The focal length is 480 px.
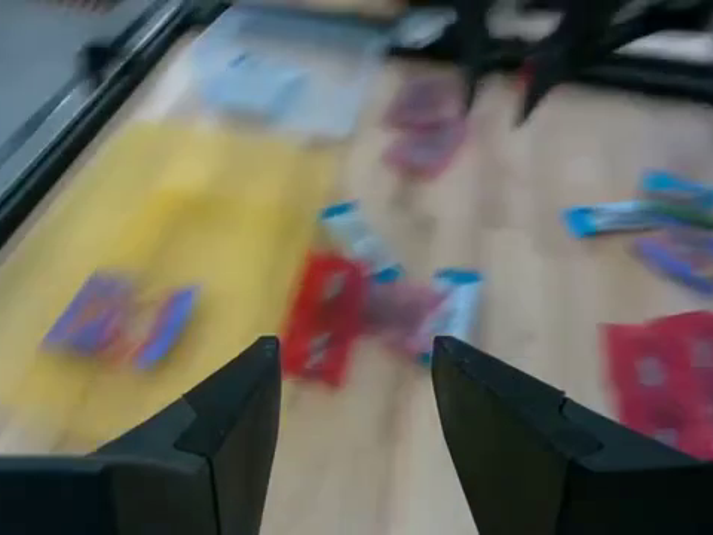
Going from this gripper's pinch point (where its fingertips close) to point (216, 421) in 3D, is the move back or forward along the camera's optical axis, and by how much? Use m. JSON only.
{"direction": "back", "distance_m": 0.044}

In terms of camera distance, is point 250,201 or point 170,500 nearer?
point 170,500

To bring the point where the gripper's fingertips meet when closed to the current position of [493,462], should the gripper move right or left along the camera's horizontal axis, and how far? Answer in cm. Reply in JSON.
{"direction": "right", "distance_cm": 2.2}

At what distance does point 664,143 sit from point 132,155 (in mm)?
574

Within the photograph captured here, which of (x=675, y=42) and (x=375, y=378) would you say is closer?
(x=375, y=378)

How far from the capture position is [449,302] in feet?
1.251

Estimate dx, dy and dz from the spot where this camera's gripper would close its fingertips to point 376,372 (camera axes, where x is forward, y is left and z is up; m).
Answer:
(0.239, -0.013, -0.055)

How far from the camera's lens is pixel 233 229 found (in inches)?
16.52

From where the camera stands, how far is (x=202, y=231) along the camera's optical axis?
41.5cm

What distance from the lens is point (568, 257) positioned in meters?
0.437

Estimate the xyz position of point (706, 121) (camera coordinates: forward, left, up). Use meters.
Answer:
(0.598, -0.407, 0.171)

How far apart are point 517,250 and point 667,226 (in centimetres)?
14.2

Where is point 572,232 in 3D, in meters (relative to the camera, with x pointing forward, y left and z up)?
(0.458, -0.196, 0.032)

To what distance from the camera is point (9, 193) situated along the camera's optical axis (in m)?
0.398

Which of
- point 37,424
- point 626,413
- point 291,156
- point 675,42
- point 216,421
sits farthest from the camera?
point 675,42

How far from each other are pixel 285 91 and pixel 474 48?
0.972ft

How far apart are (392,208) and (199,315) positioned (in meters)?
0.202

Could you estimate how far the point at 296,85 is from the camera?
558mm

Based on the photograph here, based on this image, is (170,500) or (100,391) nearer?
(170,500)

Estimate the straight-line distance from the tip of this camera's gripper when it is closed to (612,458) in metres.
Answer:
0.059

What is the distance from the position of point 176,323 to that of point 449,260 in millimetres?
230

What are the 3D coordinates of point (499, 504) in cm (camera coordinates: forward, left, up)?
(7.8, -2.3, -3.8)

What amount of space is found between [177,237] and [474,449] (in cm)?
37.2

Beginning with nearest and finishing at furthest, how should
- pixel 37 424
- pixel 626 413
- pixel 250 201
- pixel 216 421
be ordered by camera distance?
pixel 216 421 < pixel 37 424 < pixel 626 413 < pixel 250 201

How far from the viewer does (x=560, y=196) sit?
0.488 m

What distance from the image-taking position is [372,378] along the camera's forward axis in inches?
13.57

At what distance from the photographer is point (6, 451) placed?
0.934 ft
